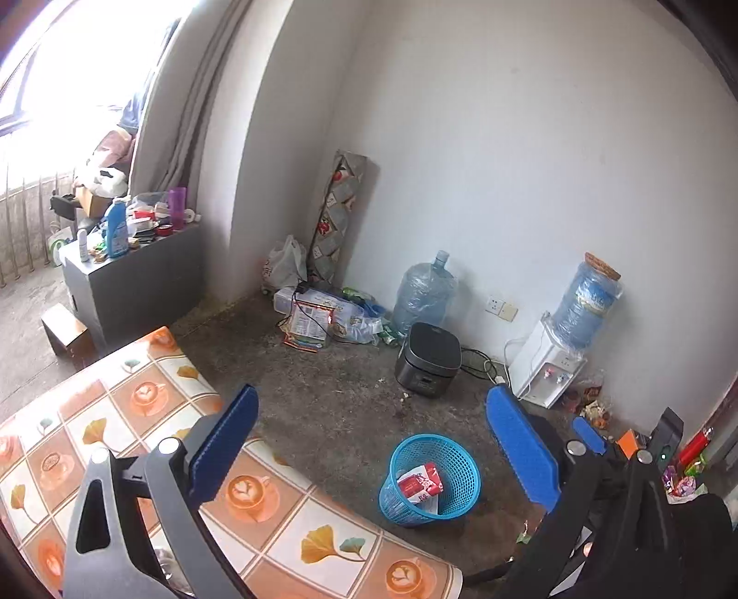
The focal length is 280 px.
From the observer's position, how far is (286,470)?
0.287 m

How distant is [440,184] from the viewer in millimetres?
1241

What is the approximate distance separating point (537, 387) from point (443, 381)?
0.594m

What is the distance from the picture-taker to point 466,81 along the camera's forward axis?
0.974 m

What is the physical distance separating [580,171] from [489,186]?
1.618ft

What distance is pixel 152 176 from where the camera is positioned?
0.868m

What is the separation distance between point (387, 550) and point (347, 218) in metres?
1.363

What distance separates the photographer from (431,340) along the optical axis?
1.122m

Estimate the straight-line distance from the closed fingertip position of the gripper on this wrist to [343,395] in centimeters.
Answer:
92.5

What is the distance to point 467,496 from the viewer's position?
0.585 m

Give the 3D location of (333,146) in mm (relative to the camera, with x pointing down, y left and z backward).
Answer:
(-880, 193, -1335)

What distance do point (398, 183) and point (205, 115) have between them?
99.1 centimetres

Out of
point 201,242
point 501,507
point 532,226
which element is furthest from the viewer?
point 532,226

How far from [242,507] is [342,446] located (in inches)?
25.23

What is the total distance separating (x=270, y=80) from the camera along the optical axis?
2.543 feet

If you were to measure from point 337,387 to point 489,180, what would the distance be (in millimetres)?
1134

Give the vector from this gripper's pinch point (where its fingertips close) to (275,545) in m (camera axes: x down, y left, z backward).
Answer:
(0.201, 0.094, -0.069)

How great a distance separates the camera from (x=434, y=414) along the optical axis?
1.044 m

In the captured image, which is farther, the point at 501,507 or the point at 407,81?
the point at 407,81

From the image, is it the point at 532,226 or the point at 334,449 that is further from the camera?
the point at 532,226

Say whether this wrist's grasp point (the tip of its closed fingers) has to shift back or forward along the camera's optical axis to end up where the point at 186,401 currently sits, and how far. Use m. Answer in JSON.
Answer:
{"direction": "forward", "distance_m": 0.175}

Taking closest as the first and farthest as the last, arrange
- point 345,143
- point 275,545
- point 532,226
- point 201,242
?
1. point 275,545
2. point 201,242
3. point 532,226
4. point 345,143

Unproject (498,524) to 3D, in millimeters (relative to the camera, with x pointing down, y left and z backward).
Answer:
(701, -422, -661)

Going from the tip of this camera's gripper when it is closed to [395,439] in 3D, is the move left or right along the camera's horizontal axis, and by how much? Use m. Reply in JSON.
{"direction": "right", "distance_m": 0.089}

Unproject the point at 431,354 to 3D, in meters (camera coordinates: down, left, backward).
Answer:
(0.166, -0.232, -1.047)

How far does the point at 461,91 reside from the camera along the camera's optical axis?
100.7 centimetres

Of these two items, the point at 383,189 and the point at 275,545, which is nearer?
the point at 275,545
